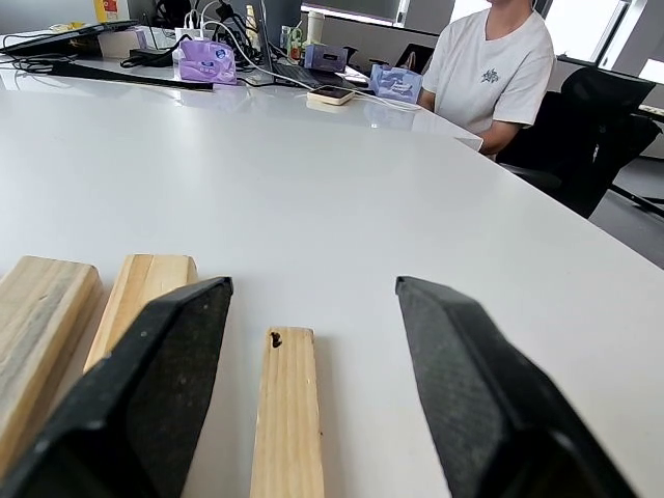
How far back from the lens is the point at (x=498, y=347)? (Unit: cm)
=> I'd say 6.0 centimeters.
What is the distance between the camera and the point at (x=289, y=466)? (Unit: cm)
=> Depth: 9.7 centimeters.
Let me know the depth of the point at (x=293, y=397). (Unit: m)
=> Depth: 0.114 meters.
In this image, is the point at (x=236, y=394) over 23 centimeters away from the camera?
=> No
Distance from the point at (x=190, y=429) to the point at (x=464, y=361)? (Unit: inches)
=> Around 2.4 inches.
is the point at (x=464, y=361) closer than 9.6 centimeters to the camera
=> Yes
